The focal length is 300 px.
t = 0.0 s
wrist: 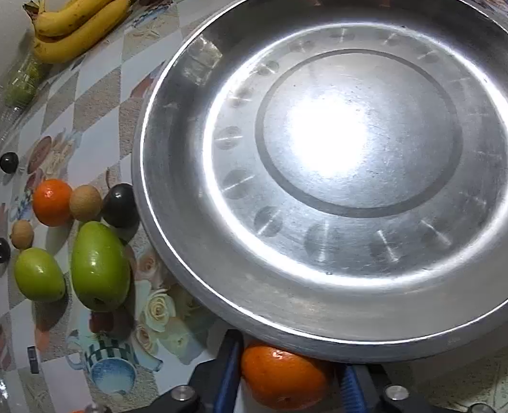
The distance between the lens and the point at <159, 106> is 16 centimeters.
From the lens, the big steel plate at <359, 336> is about 9 centimeters away.
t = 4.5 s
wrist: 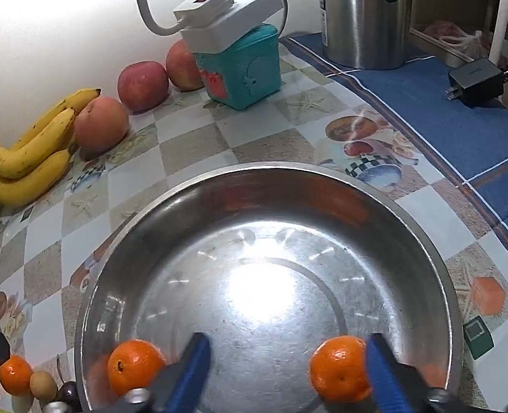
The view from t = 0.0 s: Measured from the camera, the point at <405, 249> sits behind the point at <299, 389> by 3 centimeters.
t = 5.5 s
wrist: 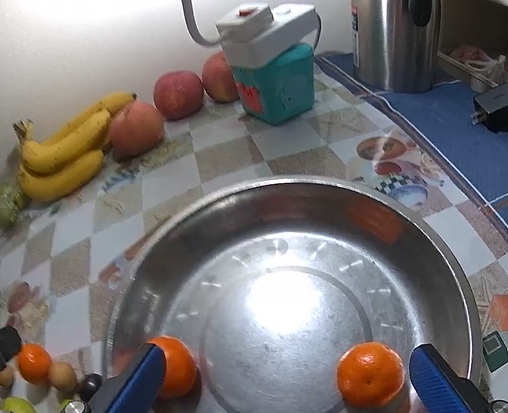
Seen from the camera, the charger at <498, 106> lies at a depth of 25 centimeters.
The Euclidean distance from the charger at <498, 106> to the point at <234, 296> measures 37 centimeters.
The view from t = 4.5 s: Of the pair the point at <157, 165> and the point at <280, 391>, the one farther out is the point at <157, 165>.
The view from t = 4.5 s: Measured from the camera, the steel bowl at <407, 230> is 16 centimeters away.
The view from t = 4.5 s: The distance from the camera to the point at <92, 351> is 16 centimeters.
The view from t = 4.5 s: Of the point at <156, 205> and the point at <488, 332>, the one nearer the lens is the point at <488, 332>.
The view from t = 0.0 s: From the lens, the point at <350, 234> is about 13 centimeters away.
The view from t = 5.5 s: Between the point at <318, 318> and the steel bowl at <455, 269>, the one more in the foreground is the steel bowl at <455, 269>.
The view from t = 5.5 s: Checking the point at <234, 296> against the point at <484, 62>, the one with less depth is the point at <234, 296>.
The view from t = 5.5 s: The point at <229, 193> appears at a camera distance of 23 centimeters.
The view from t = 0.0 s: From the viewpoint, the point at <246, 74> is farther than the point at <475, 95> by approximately 5 centimeters.
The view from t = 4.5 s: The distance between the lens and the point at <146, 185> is 28 centimeters.
